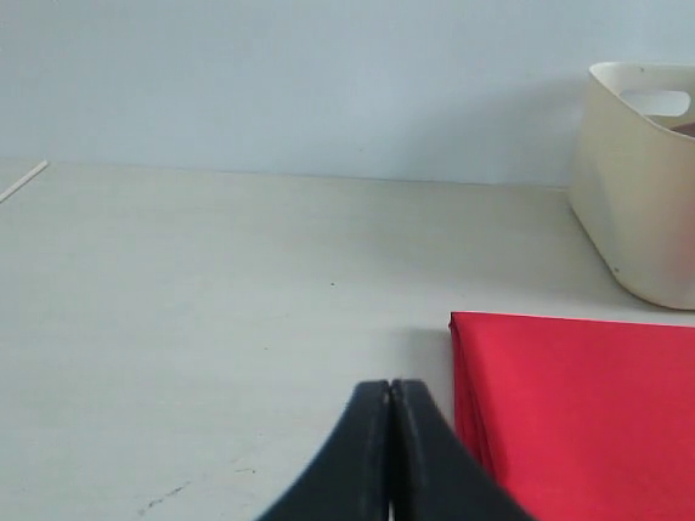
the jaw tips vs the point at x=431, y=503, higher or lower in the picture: higher
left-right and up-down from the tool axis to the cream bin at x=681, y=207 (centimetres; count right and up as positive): 21.2, -4.2
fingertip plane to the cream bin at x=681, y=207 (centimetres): 32.3
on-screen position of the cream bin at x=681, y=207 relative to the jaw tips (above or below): above
